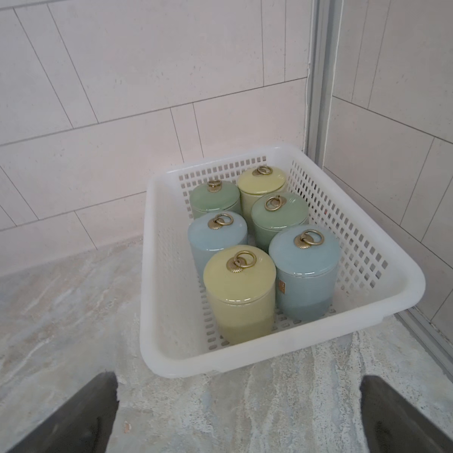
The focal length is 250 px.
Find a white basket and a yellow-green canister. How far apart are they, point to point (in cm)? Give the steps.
White basket: at (380, 280), depth ≈ 27.9 cm
Yellow-green canister: at (239, 276), depth ≈ 27.1 cm
Offset in the image plane ≈ 15.6 cm
Depth offset = 27.9 − 27.1 = 0.8 cm
Total distance = √(offset in the image plane² + depth offset²) = √(15.6² + 0.8²) = 15.6 cm
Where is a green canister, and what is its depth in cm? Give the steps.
Position in the image: (216, 195)
Opposite edges: (189, 200), (239, 196)
Size in the image = √((239 − 189)² + (200 − 196)²) = 50 px
Actual size ≈ 7.8 cm
Distance = focal length × actual size / size in the image = 250 × 7.8 / 50 = 39.0 cm
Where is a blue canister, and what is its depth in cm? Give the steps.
Position in the image: (304, 250)
Opposite edges: (294, 319), (308, 226)
Size in the image = √((308 − 294)² + (319 − 226)²) = 94 px
Actual size ≈ 10.8 cm
Distance = focal length × actual size / size in the image = 250 × 10.8 / 94 = 28.7 cm
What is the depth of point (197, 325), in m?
0.343
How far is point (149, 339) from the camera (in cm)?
22.4
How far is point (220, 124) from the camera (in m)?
0.463
